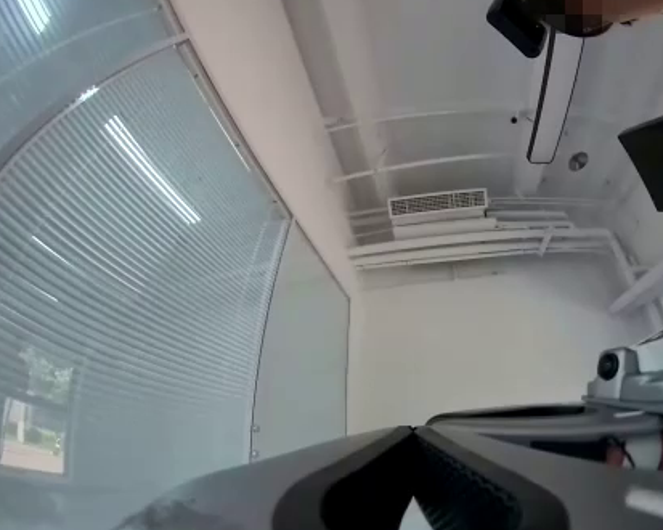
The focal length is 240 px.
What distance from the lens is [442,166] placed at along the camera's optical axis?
202.3 centimetres

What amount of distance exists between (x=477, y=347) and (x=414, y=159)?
189.1 centimetres

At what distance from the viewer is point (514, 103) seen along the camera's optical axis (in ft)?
4.821

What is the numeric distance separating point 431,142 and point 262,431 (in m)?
2.421

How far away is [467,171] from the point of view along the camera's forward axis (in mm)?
1982

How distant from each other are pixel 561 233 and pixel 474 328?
1.349 m

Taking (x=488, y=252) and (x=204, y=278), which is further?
(x=488, y=252)

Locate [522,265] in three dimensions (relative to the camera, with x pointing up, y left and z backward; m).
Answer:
(0.049, -2.080, -2.140)

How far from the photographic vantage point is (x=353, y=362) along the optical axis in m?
2.206

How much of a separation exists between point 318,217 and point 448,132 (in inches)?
52.64

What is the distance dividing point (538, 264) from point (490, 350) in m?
1.227

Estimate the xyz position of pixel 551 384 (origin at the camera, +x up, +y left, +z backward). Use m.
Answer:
(-1.070, -1.937, -1.422)

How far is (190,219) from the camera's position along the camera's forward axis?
89.0cm

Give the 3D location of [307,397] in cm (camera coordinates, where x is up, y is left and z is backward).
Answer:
(-84.5, 19.1, -146.5)

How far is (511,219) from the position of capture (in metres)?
2.018

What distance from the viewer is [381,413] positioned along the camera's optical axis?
190.7 cm

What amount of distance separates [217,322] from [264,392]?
0.440 m

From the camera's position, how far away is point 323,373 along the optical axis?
1.712m

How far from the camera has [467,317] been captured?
208.7 cm

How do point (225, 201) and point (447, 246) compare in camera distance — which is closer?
point (225, 201)
